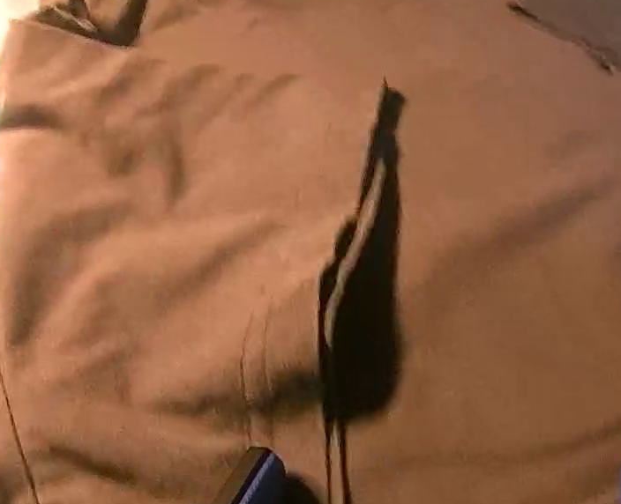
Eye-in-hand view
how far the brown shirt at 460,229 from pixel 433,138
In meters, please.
~0.044 meters
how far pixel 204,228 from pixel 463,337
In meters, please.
~0.087 meters
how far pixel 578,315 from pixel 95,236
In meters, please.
~0.152 meters
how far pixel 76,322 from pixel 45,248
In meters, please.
~0.029 meters
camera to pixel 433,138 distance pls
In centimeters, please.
19.0 centimeters from the camera.
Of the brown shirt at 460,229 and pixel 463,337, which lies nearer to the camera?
That's pixel 463,337.
